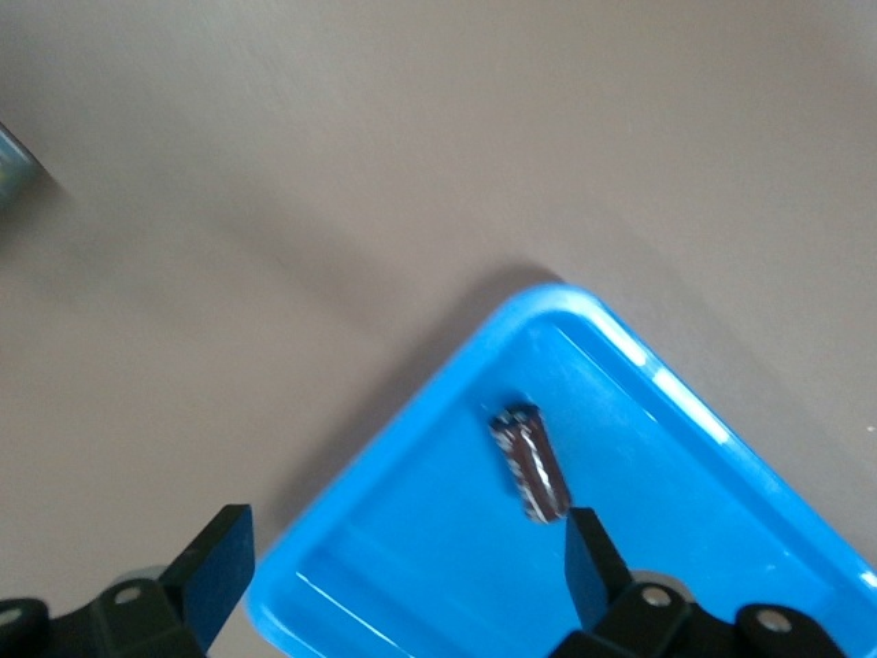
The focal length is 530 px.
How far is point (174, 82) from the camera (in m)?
0.258
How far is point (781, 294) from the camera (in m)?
0.297
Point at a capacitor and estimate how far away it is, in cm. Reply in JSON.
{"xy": [528, 462], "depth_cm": 28.3}
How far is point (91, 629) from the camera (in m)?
0.098
